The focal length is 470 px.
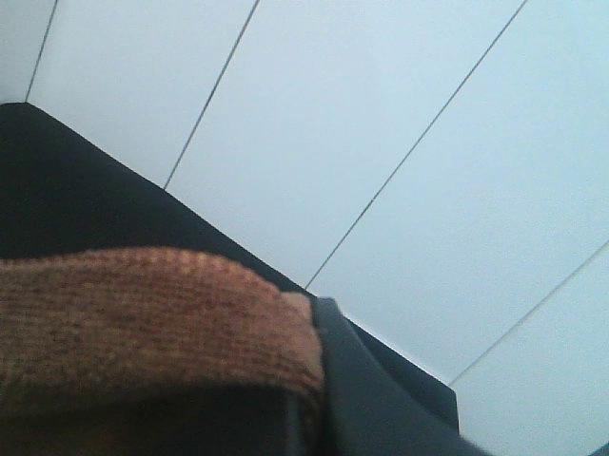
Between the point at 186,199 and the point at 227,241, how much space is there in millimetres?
166

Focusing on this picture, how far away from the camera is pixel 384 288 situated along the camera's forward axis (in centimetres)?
109.0

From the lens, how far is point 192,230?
1.012m

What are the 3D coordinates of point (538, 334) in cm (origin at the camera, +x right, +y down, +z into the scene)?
(50.8, 26.9, 104.7)

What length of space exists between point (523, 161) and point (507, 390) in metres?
0.560

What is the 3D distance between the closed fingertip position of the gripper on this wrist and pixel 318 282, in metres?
1.015

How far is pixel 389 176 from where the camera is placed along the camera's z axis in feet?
3.240

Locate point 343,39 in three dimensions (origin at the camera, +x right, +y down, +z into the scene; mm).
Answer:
(72, -326, 903)

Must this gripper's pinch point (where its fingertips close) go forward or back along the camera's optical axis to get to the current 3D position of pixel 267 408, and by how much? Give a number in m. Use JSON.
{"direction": "back", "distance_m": 0.049}

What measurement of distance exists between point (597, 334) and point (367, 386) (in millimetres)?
1137

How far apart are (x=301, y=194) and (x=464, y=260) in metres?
0.379

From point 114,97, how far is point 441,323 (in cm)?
89.6

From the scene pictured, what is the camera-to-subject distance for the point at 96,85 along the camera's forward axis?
1070 mm

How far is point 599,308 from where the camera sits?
38.93 inches

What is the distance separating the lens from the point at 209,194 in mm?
1108

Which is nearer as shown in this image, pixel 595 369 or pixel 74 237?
pixel 74 237

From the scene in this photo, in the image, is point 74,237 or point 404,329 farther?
point 404,329

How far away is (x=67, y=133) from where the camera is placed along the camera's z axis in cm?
103.0

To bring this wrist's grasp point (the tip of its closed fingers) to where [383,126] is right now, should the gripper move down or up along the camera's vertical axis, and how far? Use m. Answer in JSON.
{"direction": "up", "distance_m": 0.201}

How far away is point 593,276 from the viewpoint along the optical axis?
0.967 meters

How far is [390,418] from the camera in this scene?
69mm

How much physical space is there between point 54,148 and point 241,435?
1040 millimetres

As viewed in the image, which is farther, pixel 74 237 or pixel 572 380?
pixel 572 380

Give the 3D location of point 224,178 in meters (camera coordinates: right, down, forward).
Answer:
(-0.183, -0.076, 1.081)

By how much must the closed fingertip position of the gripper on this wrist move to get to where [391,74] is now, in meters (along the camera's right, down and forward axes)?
(0.165, -0.293, 0.789)
